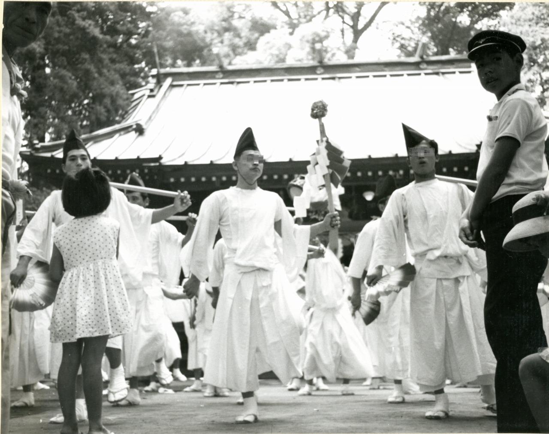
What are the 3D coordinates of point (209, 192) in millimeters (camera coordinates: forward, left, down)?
(9375, 823, -302)

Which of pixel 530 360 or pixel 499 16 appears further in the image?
pixel 499 16

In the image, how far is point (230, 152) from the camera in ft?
29.5

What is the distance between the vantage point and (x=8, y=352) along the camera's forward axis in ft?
11.3

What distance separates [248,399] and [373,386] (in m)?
3.23

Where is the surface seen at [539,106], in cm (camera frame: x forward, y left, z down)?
(388, -138, -58)

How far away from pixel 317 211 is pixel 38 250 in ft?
10.0

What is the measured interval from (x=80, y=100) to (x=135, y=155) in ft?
5.23

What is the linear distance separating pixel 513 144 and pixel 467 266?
1568 mm

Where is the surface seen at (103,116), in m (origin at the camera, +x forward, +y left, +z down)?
(8.70, 2.00, -1.17)

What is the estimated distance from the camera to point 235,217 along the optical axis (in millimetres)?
5164

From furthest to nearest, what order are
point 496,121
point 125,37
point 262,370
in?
point 125,37, point 262,370, point 496,121

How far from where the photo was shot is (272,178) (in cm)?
924

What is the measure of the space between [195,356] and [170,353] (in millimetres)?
366

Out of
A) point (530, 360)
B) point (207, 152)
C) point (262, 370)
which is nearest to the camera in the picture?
point (530, 360)

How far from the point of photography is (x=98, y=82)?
748 cm

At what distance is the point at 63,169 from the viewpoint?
5.37 metres

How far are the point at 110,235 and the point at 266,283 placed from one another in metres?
1.21

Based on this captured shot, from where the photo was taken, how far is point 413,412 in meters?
5.11

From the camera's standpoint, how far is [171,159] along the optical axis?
888 centimetres

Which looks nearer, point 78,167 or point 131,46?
point 78,167

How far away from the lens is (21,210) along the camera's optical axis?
440cm
